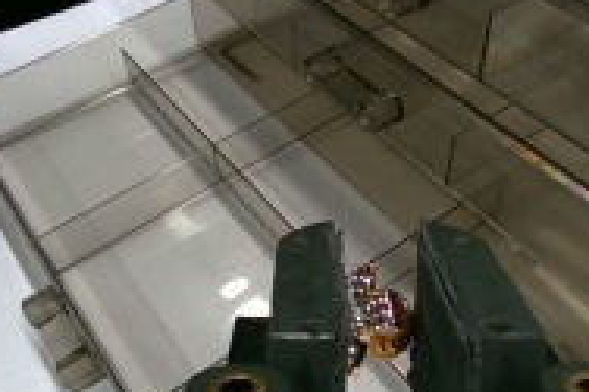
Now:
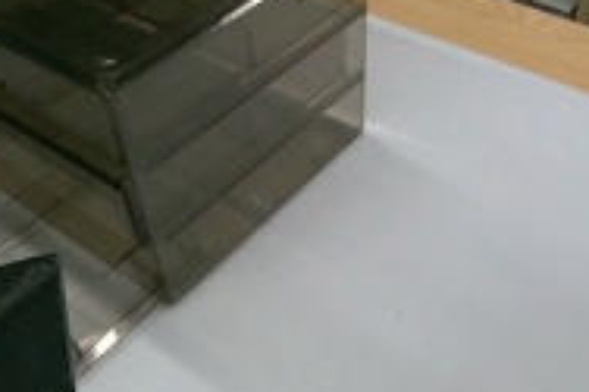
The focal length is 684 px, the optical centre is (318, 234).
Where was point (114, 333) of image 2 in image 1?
out of view
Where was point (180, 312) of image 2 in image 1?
out of view
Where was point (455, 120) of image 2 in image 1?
out of view
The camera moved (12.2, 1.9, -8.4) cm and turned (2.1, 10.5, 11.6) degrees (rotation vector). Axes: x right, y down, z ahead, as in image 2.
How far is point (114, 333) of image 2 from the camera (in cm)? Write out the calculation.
Same point in image 1: out of view, so can't triangulate
Depth ≈ 26.3 cm
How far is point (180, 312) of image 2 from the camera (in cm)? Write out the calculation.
Same point in image 1: out of view, so can't triangulate
Depth ≈ 26.9 cm
